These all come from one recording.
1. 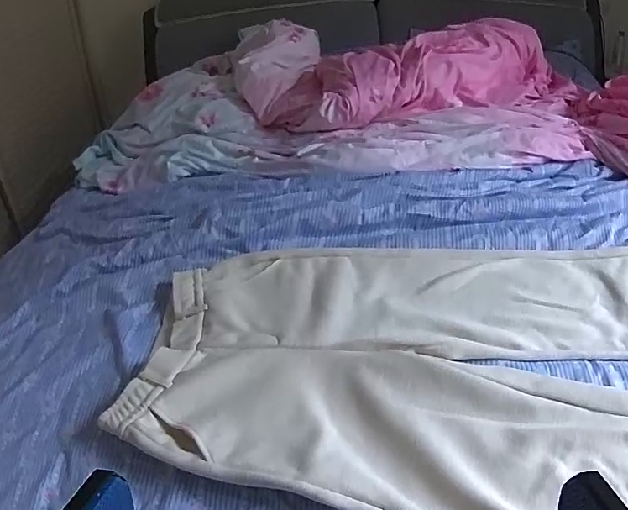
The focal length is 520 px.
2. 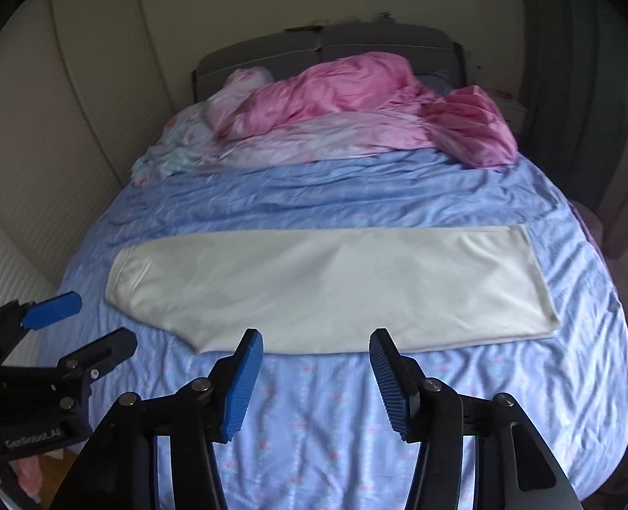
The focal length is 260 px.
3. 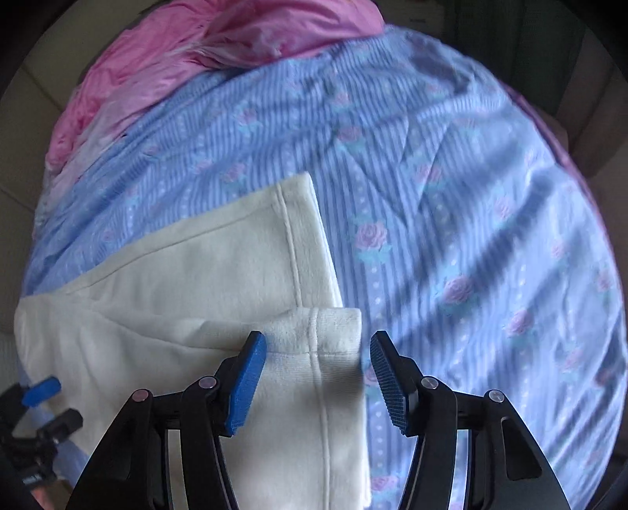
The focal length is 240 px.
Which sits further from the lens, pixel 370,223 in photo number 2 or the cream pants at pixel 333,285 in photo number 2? Pixel 370,223 in photo number 2.
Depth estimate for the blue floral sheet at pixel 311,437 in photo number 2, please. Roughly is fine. 293 mm.
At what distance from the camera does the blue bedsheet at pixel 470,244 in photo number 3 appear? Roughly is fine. 128 mm.
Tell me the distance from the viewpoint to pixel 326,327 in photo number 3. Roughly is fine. 119 mm.
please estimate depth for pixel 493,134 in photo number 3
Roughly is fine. 138 mm.
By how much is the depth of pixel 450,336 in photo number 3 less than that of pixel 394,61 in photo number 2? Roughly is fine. 657 mm.
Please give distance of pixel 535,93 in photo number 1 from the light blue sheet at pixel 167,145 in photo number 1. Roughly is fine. 904 mm.
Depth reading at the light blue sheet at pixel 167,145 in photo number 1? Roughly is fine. 1156 mm.
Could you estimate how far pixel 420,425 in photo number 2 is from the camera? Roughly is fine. 63 mm.
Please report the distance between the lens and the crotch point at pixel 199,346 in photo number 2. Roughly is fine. 377 mm.
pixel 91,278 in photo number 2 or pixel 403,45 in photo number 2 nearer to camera Pixel 91,278 in photo number 2.
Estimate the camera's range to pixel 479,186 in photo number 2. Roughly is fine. 518 mm.
